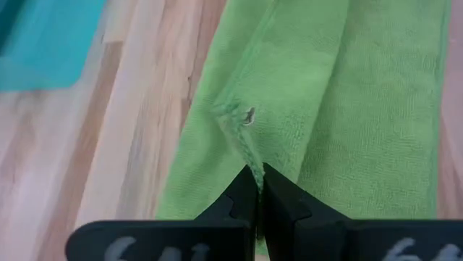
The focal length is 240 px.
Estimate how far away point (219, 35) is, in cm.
22.8
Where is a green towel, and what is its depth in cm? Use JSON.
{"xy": [328, 62], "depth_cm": 18.7}
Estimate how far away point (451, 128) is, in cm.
16.7
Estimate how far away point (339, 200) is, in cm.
16.5
